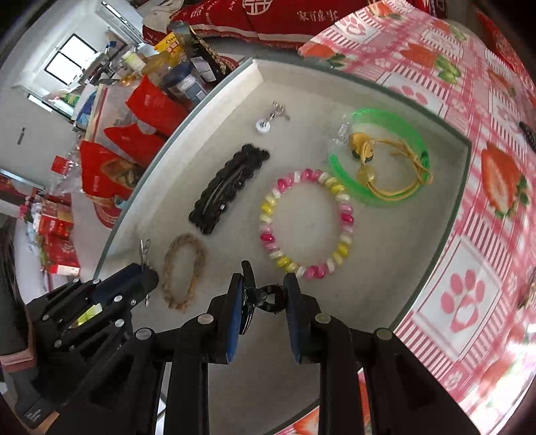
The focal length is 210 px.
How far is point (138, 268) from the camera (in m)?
0.16
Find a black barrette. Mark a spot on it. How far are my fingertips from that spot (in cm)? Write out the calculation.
Where the fingertips would meet: at (264, 285), depth ~ 12.9 cm
Black barrette: at (222, 189), depth ~ 15.1 cm
Forward = object depth - fingertip depth = 15.1 - 12.9 = 2.2 cm
Right of the fingertips ~ -3.1 cm
Down from the fingertips ~ -6.6 cm
Distance = sqrt(forward**2 + right**2 + down**2) = sqrt(2.2**2 + (-3.1)**2 + (-6.6)**2) = 7.6 cm
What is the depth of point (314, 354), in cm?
6.2
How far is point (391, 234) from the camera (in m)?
0.11
